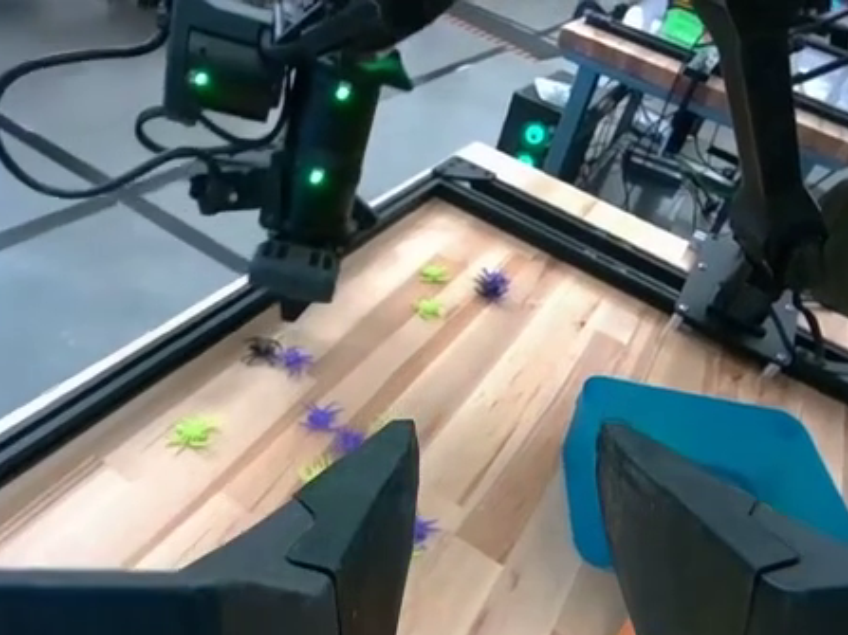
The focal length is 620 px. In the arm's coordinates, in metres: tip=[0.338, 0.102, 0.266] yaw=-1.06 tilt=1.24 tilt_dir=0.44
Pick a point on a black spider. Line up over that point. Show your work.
Black spider: at (266, 349)
Spot straight below the gripper: below the picture
Offset right in the picture ≈ -0.110 m
Offset up in the picture ≈ 0.307 m
Picture right, in the arm's axes = (cos(yaw), sin(yaw)) = (cos(-1.06), sin(-1.06)) = (0.489, -0.872)
Picture up, in the arm's axes = (-sin(yaw), cos(yaw)) = (0.872, 0.489)
Move = offset right × picture right + offset up × picture up = -0.110 × (0.489, -0.872) + 0.307 × (0.872, 0.489) = (0.214, 0.246) m
Target = tip + move = (0.338, 0.102) + (0.214, 0.246) = (0.552, 0.348) m
Distance to move = √(0.214² + 0.246²) = 0.326 m
Lined up before the move (within 0.02 m)? 0.326 ≥ 0.02, so no
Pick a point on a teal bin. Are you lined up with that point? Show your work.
Teal bin: at (742, 438)
Spot straight below the gripper: below the picture
Offset right in the picture ≈ 0.275 m
Offset up in the picture ≈ 0.263 m
Picture right, in the arm's axes = (cos(yaw), sin(yaw)) = (cos(-1.06), sin(-1.06)) = (0.489, -0.872)
Picture up, in the arm's axes = (-sin(yaw), cos(yaw)) = (0.872, 0.489)
Move = offset right × picture right + offset up × picture up = 0.275 × (0.489, -0.872) + 0.263 × (0.872, 0.489) = (0.364, -0.111) m
Target = tip + move = (0.338, 0.102) + (0.364, -0.111) = (0.702, -0.009) m
Distance to move = √(0.364² + (-0.111)²) = 0.381 m
Lined up (within 0.02 m)? 0.381 ≥ 0.02, so no
